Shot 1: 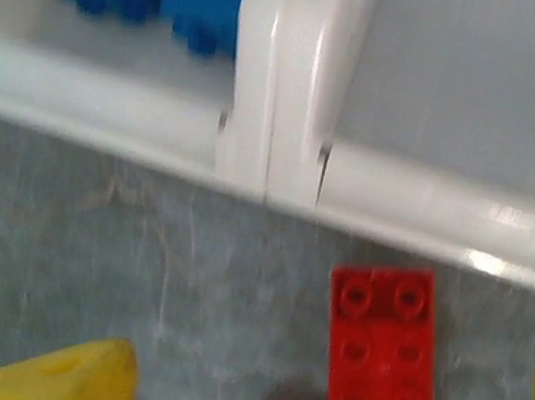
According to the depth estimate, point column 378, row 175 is 14.5 cm from the camera.
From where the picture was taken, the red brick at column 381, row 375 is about 16.6 cm away.
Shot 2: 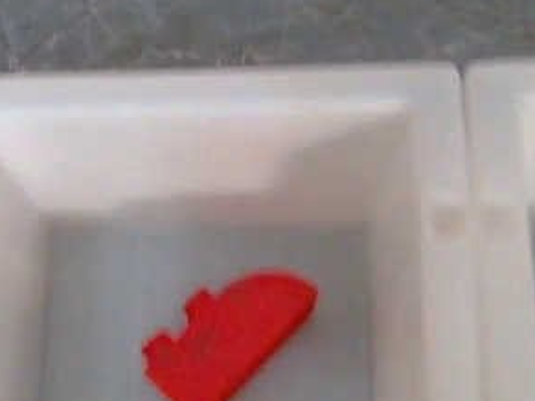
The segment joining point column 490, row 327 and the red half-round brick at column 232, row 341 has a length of 6.9 cm.
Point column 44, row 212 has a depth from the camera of 21.1 cm.
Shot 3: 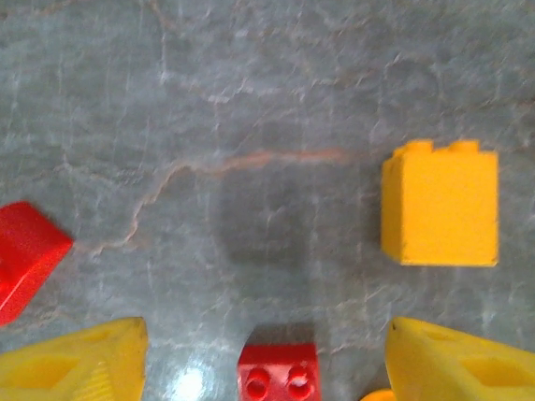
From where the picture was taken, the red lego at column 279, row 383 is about 14.1 cm away.
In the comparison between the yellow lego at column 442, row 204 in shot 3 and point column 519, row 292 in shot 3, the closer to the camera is the yellow lego at column 442, row 204 in shot 3.
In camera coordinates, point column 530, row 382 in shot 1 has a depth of 17.7 cm.
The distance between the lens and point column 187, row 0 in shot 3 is 16.5 cm.
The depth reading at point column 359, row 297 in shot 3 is 15.6 cm.
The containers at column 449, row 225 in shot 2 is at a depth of 14.4 cm.
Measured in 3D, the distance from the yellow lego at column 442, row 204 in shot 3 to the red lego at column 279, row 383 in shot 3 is 9.0 cm.
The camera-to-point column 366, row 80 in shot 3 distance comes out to 15.8 cm.
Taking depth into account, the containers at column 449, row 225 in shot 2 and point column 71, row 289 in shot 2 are 12.4 cm apart.
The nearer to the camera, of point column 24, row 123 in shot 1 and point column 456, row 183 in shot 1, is point column 456, row 183 in shot 1.
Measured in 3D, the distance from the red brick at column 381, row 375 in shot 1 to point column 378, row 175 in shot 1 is 6.3 cm.
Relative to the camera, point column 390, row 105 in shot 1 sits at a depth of 18.8 cm.
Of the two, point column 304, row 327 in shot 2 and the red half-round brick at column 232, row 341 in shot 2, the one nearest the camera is the red half-round brick at column 232, row 341 in shot 2.
